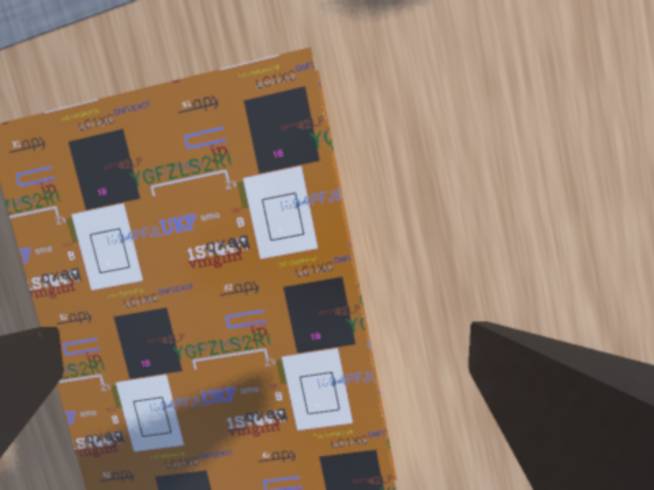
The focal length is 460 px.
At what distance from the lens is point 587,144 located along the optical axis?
18.0 centimetres

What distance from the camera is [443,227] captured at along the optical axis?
18.8 cm

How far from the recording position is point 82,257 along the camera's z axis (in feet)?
0.541

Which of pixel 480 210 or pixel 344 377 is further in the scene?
pixel 480 210

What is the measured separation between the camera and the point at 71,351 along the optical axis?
0.171 meters

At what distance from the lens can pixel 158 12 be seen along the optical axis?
0.600 feet

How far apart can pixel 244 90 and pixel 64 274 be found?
96 millimetres

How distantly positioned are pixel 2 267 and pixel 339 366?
162 millimetres

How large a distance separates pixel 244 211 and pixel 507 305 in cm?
11.4

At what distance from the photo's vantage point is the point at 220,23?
182mm

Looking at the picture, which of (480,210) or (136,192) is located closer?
(136,192)

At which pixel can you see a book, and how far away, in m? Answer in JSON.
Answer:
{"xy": [200, 283], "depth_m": 0.164}

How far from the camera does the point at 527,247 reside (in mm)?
187

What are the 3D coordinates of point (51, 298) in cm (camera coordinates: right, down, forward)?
(-10.5, 2.0, 16.8)

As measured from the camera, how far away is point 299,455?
0.560ft

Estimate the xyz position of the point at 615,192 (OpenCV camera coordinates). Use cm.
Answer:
(11.2, -2.0, 18.2)

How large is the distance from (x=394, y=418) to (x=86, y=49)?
0.205 meters
